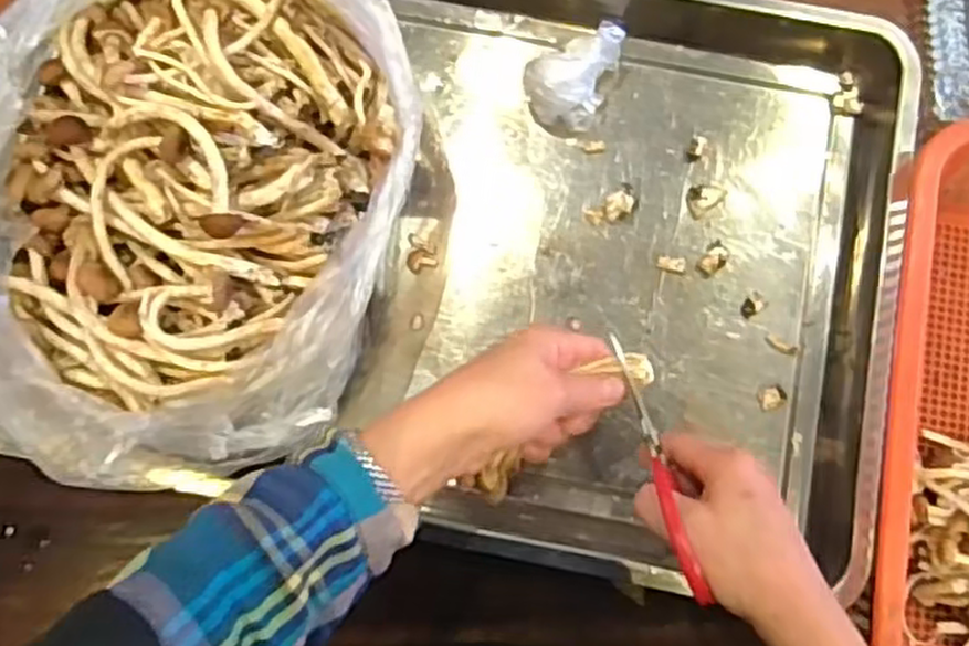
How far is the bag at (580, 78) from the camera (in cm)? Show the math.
Opposite edges: (523, 88), (625, 36)
Actual span ~ 8.2 cm
Apparent span = sqrt((625 - 523)**2 + (88 - 36)**2) = 114 px
Focal length ~ 830 px
Distance = focal length * actual span / apparent span = 830 * 8.2 / 114 = 59.7 cm
